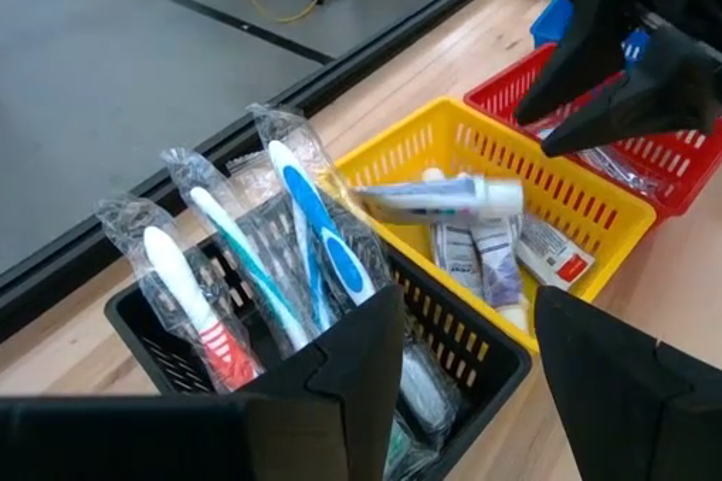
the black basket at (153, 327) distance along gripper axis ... 3.4 in.
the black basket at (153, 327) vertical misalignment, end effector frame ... 2.3 in down.
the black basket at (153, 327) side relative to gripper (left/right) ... Left.
